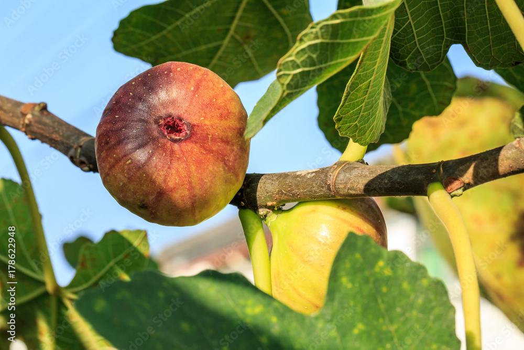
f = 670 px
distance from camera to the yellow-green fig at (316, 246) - 202 millimetres.
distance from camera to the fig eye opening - 207 millimetres.
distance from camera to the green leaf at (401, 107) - 278 millimetres.
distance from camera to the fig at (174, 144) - 203 millimetres.
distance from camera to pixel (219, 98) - 209 millimetres.
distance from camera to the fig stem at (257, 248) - 208 millimetres.
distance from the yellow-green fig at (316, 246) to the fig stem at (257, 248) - 19 millimetres.
